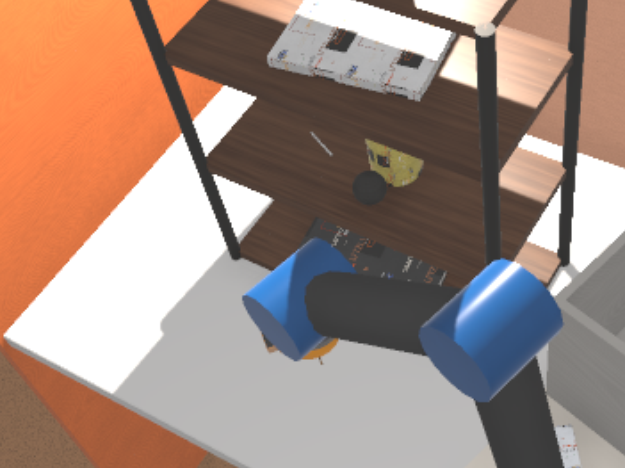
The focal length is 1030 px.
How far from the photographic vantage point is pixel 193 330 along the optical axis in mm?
1459

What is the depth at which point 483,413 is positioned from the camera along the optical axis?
2.806 feet

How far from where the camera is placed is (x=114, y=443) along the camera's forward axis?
185.5 cm

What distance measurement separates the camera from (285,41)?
1172 mm

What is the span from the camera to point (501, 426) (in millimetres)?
852

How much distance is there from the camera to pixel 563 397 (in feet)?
4.159

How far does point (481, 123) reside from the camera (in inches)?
37.64

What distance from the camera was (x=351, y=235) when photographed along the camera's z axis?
4.834 feet

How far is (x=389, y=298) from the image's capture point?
33.51 inches
